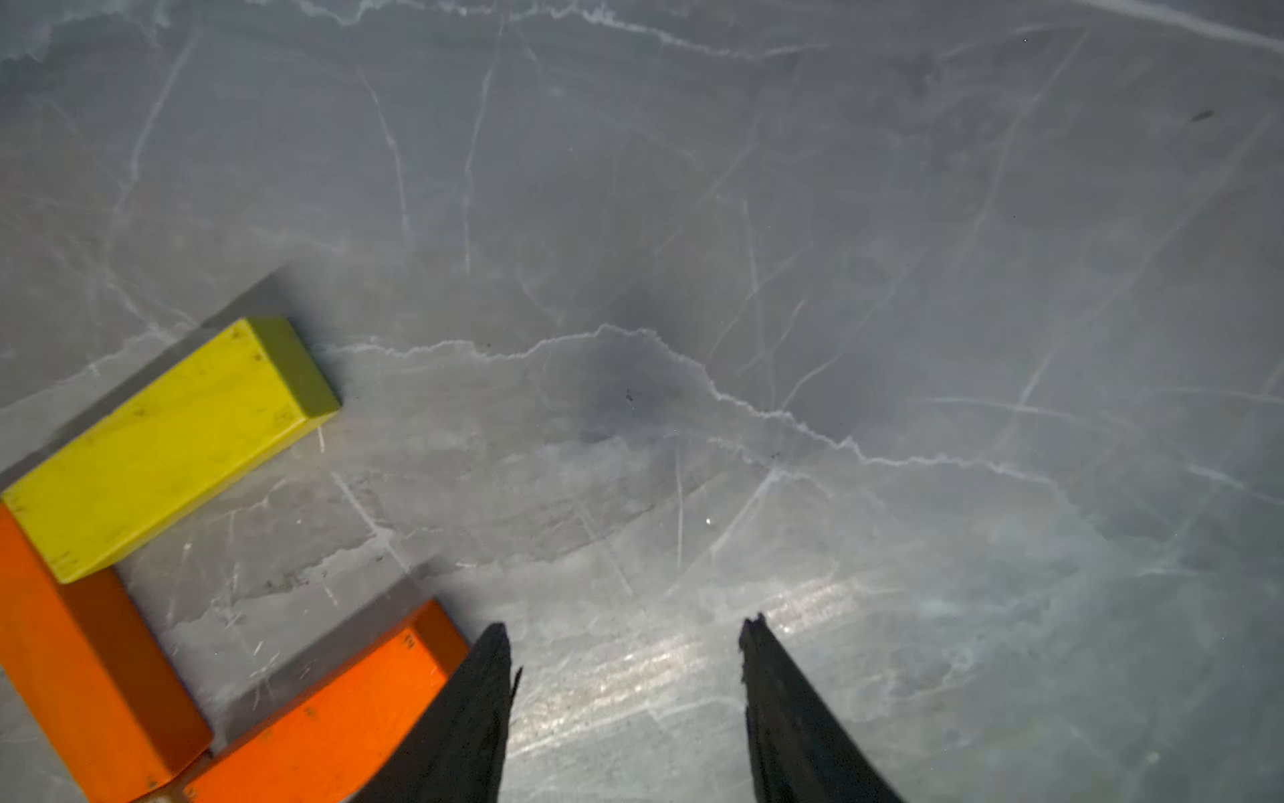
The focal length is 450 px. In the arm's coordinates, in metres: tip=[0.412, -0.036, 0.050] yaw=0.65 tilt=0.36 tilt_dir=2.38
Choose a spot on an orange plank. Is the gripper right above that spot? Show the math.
Orange plank: at (309, 757)
Where the gripper would land: (639, 563)
Gap right in the image ≈ -0.095 m
Gap up in the image ≈ -0.052 m
Image right, in the arm's axes = (cos(yaw), sin(yaw)) = (cos(0.65), sin(0.65)) = (0.796, 0.605)
Image up, in the arm's axes = (-sin(yaw), cos(yaw)) = (-0.605, 0.796)
Move = gap right * image right + gap up * image up = -0.095 * (0.796, 0.605) + (-0.052) * (-0.605, 0.796) = (-0.044, -0.099) m
Target = tip + move = (0.412, -0.036) + (-0.044, -0.099) = (0.368, -0.135) m
Length of the move = sqrt((-0.044)^2 + (-0.099)^2) = 0.108 m
Lined up (within 0.02 m)? 0.108 >= 0.02, so no
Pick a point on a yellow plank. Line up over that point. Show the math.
Yellow plank: at (243, 397)
Where the gripper would land: (639, 563)
Gap right in the image ≈ -0.104 m
Gap up in the image ≈ 0.046 m
Image right, in the arm's axes = (cos(yaw), sin(yaw)) = (cos(0.65), sin(0.65)) = (0.796, 0.605)
Image up, in the arm's axes = (-sin(yaw), cos(yaw)) = (-0.605, 0.796)
Move = gap right * image right + gap up * image up = -0.104 * (0.796, 0.605) + 0.046 * (-0.605, 0.796) = (-0.111, -0.026) m
Target = tip + move = (0.412, -0.036) + (-0.111, -0.026) = (0.301, -0.062) m
Length of the move = sqrt((-0.111)^2 + (-0.026)^2) = 0.114 m
Lined up to begin with (within 0.02 m)? 0.114 >= 0.02, so no
